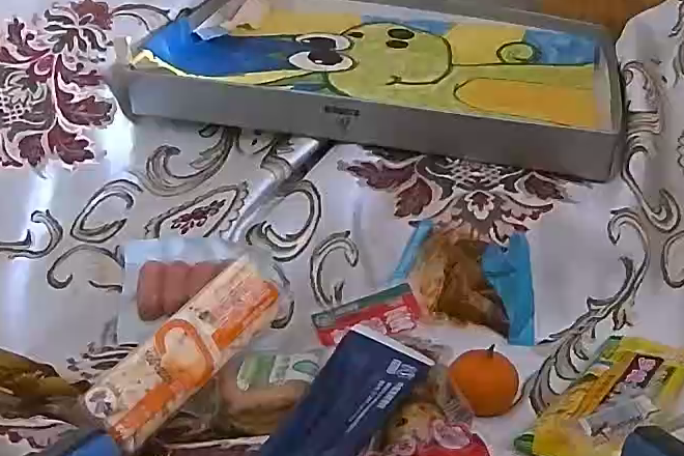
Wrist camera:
**If a sheet were pulled sideways across the picture so it covered the mandarin at (486, 380) before the yellow packet at (610, 388), which side would it come from, left or right?**
left

**With the least rotation, the arm should get the orange-and-white packet at (186, 352) off the edge of the image. Should the camera yaw left or right?**
right

**If the mandarin at (486, 380) is pushed straight away from the yellow packet at (610, 388), which way does the mandarin at (486, 380) slide in the image, right or left?**
left

